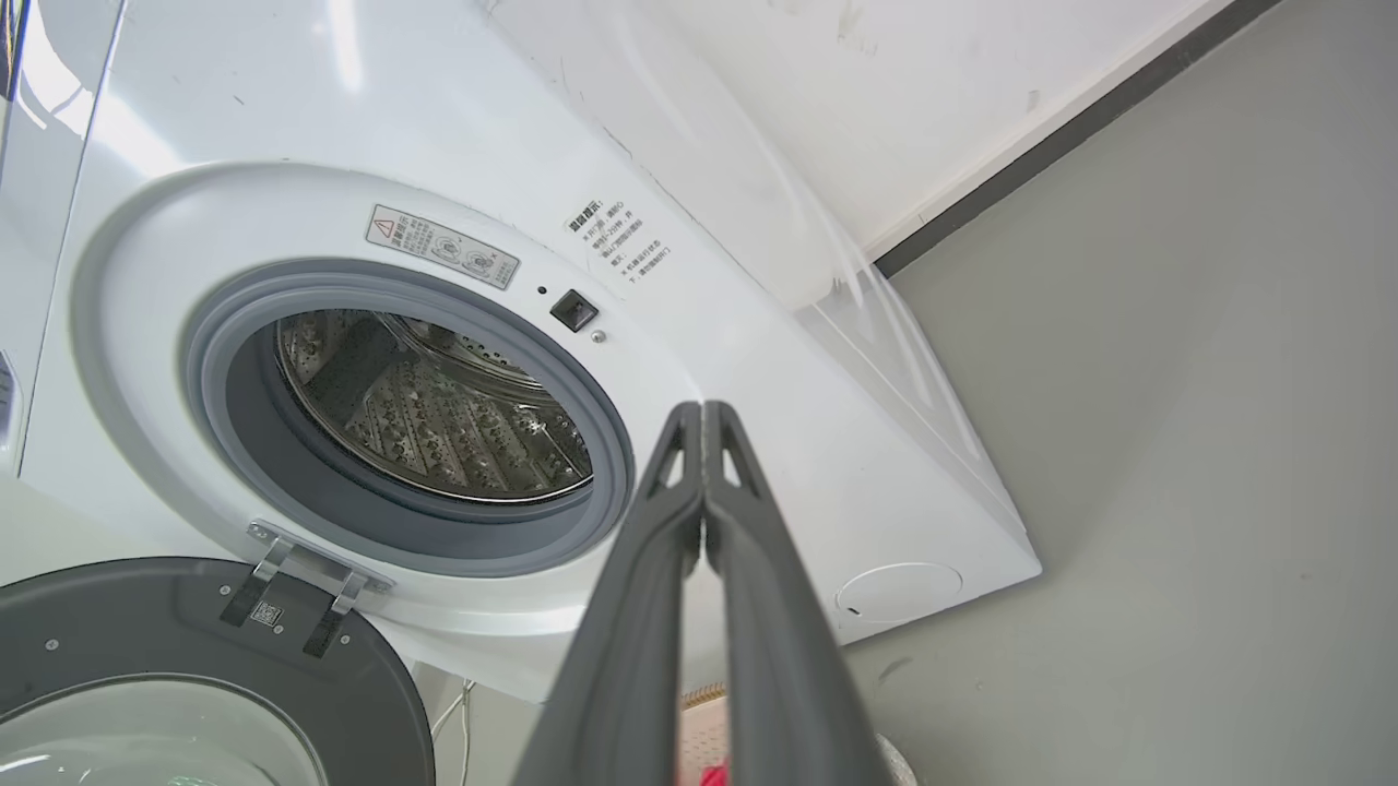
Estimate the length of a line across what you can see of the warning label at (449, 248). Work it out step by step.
Physical size ≈ 8.2 cm
Edges: (370, 220), (514, 272)
Apparent size = √((514 − 370)² + (272 − 220)²) = 153 px
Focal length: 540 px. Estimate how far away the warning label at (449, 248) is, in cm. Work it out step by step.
Distance from the camera = focal length × physical size ÷ apparent size = 540 × 8.2 ÷ 153 = 28.9 cm
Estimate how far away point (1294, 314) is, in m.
0.463
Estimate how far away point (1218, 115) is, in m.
0.639
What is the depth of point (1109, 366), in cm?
57.1
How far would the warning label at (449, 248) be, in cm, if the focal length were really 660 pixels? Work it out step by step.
Distance from the camera = focal length × physical size ÷ apparent size = 660 × 8.2 ÷ 153 = 35.4 cm
